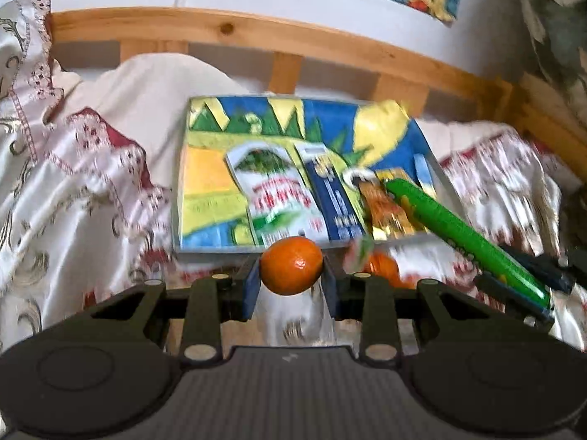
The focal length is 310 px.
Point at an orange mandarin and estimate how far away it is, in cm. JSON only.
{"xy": [291, 266], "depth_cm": 13.5}
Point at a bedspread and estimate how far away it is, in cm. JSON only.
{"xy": [60, 199], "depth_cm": 23.5}
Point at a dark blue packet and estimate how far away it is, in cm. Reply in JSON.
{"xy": [330, 191], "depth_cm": 37.3}
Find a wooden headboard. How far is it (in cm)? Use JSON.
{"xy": [247, 29], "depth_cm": 43.4}
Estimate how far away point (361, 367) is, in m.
0.055
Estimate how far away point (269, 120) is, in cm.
45.0
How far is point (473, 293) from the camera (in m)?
0.301
